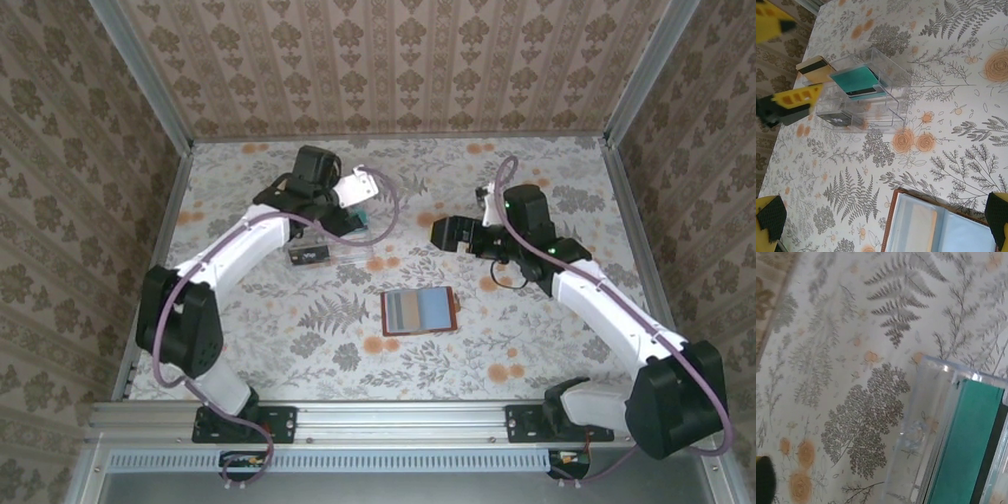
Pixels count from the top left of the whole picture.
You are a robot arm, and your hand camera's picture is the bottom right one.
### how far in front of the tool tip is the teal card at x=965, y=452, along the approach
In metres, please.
The teal card at x=965, y=452: 0.058 metres.

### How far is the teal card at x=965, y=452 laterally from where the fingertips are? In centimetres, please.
Roughly 3.9 centimetres right for the teal card at x=965, y=452.

